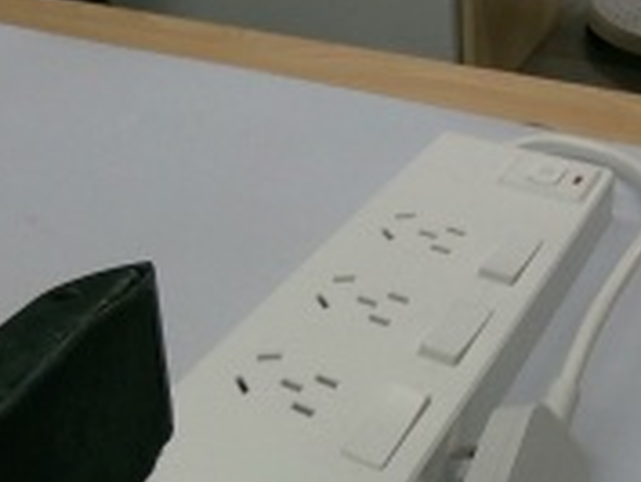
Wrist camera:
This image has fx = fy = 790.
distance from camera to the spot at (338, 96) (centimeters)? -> 46.5
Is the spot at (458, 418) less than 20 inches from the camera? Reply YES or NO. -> YES
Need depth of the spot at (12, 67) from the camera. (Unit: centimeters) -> 55.0
